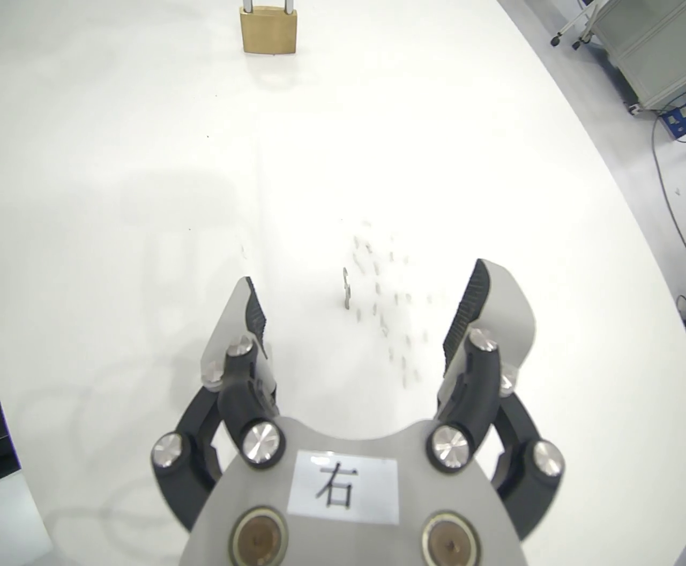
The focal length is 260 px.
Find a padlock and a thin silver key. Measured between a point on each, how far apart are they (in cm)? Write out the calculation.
Padlock: pixel (267, 30), depth ≈ 19.8 cm
Thin silver key: pixel (346, 288), depth ≈ 17.9 cm
Gap in the image plane ≈ 21.6 cm
Depth gap = 19.8 - 17.9 = 1.9 cm
Distance = sqrt(gap in the image plane^2 + depth gap^2) = sqrt(21.6^2 + 1.9^2) = 21.7 cm
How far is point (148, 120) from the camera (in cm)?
17.7
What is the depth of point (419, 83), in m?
0.24
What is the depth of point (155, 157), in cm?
17.1
